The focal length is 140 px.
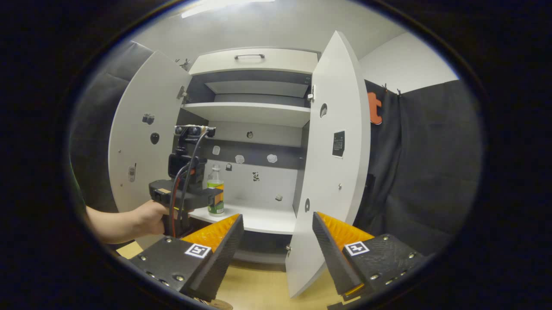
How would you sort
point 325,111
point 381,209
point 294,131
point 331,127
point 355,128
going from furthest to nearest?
point 381,209 > point 294,131 > point 325,111 > point 331,127 > point 355,128

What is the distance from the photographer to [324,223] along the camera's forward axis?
4.51 inches

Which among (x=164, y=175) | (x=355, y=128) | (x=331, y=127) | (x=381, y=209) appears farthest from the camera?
(x=381, y=209)

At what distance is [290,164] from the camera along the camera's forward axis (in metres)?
0.690

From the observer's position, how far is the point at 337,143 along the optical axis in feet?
0.685

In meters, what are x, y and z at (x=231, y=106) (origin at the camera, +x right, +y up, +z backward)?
(-0.154, 0.202, -0.427)

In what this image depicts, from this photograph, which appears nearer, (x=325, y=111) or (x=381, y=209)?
(x=325, y=111)

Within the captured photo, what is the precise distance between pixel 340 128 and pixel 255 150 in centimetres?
53.4

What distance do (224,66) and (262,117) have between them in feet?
0.968

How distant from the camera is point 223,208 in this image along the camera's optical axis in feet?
1.605

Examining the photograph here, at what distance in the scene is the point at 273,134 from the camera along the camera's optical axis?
68.4 cm

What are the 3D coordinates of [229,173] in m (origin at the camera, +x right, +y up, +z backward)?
(-0.250, -0.090, -0.702)

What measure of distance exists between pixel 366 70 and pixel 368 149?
1.757 metres

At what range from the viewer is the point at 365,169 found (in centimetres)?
14.4

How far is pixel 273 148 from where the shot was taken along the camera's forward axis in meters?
0.688

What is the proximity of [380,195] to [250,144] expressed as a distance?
1014 mm

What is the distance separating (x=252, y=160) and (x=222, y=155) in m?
0.167

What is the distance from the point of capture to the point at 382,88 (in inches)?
29.45

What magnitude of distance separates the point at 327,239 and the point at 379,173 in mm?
985

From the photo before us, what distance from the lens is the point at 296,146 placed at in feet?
2.242

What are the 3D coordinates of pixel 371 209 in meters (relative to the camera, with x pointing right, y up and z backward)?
(0.744, -0.457, -0.824)

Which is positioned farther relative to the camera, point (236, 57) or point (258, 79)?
point (258, 79)

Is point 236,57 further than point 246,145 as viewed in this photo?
No
